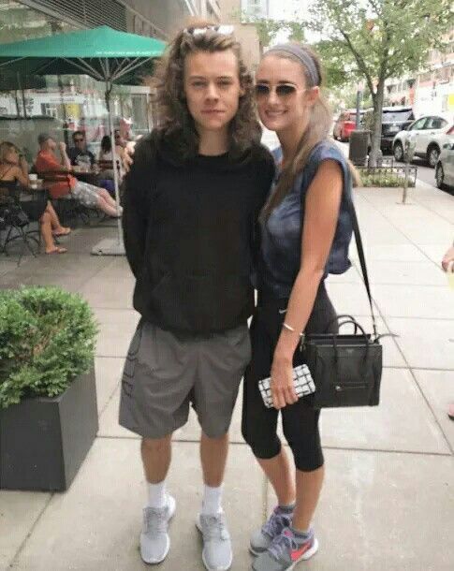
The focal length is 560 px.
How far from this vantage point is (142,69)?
28.1 ft

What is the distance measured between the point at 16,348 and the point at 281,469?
133cm

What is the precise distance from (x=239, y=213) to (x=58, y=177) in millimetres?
6716

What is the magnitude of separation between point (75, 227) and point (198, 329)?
7.45 meters

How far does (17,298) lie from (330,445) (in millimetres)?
1877

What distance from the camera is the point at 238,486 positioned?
2.75 meters

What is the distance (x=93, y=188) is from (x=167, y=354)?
6.83 meters

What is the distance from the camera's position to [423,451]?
3.01 meters

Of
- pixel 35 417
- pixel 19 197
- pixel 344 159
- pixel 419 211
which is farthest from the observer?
pixel 419 211

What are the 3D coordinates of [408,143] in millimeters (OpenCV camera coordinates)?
(3913, -3056, 11977)

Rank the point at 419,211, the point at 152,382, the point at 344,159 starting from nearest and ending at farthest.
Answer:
the point at 344,159 → the point at 152,382 → the point at 419,211

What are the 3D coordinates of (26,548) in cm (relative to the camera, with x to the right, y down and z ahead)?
(-84, 110, 233)

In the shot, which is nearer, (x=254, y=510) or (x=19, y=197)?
(x=254, y=510)

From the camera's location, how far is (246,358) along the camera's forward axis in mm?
2031

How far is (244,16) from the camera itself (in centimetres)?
1587

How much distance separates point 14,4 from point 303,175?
26.7 feet

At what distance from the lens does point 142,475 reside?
281 centimetres

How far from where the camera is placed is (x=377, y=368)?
190 cm

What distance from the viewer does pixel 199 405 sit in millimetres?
2076

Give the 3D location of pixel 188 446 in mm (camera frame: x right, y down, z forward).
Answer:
(-211, 890, 3062)

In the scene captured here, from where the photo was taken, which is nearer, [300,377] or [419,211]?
[300,377]

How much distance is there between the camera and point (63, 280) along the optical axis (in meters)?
6.05

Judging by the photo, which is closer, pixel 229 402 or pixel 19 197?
pixel 229 402
